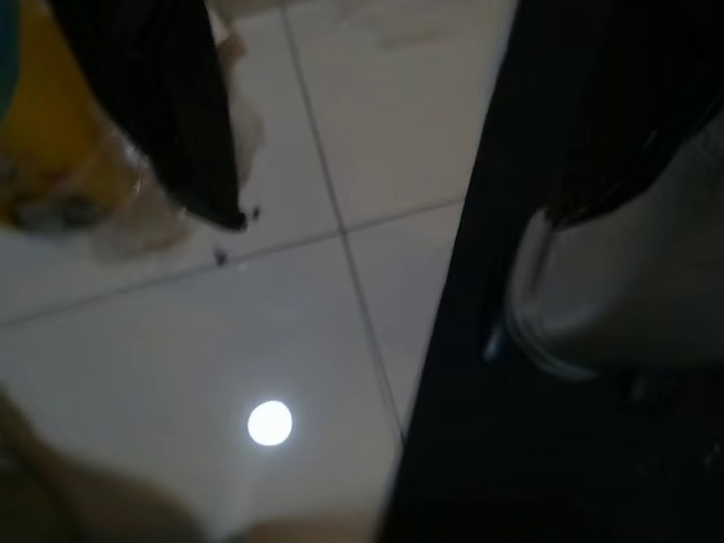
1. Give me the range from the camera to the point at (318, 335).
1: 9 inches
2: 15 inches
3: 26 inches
3
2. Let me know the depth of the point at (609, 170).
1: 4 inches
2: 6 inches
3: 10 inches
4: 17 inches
1
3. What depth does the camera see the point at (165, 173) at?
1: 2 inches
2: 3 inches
2
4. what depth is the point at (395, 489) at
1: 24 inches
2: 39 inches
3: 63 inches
1
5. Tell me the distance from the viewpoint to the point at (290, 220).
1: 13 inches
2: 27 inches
2
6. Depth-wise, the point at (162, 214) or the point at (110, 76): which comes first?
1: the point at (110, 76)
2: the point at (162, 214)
1
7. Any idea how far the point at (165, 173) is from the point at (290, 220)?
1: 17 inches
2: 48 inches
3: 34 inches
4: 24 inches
4
